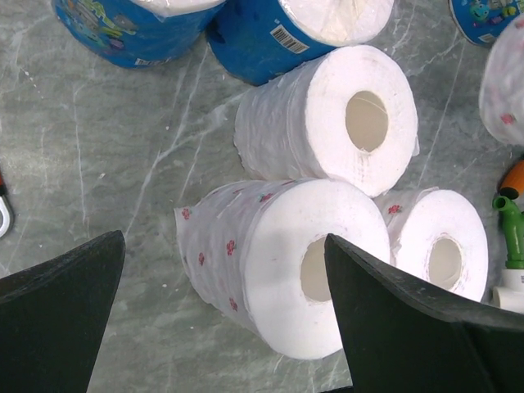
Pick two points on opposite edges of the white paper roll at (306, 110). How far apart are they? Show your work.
Real size ~ 13.9 cm
Endpoints: (241, 101), (417, 128)
Size in pixels = sqrt((417 - 241)**2 + (128 - 101)**2) = 178 px
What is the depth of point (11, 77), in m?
0.234
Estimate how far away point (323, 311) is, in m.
0.210
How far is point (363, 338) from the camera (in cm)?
10.4
